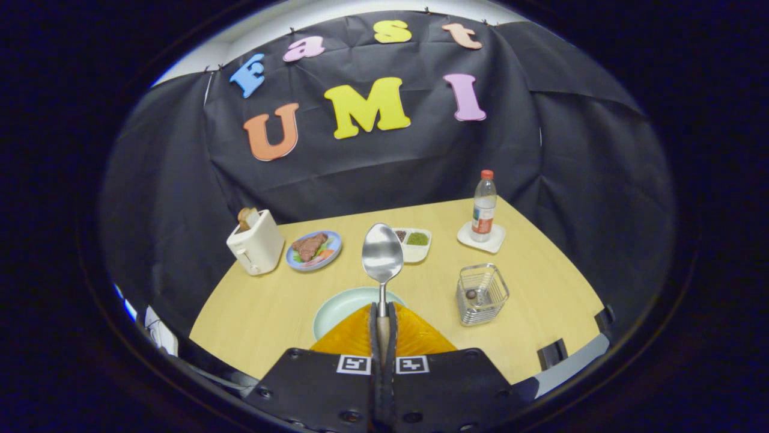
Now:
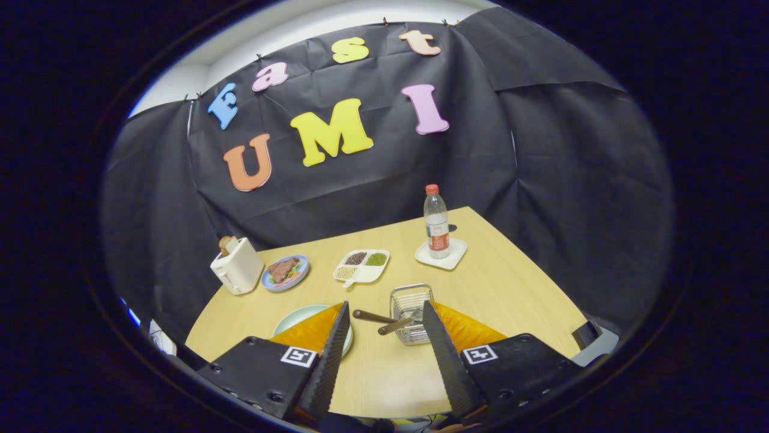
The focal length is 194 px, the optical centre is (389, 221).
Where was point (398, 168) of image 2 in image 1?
[432, 150]
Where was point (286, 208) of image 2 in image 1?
[310, 182]
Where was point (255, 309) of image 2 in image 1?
[280, 292]
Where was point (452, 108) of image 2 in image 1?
[489, 100]
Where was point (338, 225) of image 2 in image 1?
[364, 203]
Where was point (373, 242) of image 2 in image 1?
[410, 221]
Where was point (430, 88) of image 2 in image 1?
[471, 78]
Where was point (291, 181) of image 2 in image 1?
[318, 152]
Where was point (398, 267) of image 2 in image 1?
[440, 248]
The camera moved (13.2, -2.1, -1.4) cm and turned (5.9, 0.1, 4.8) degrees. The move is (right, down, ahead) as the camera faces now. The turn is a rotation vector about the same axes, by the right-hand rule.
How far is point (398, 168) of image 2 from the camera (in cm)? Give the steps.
Match in image 1: (432, 150)
Lens distortion: too large to triangulate
Depth by eye: about 88.8 cm
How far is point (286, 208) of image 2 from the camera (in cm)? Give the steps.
Match in image 1: (310, 182)
Lens distortion: too large to triangulate
Depth by eye: about 89.4 cm
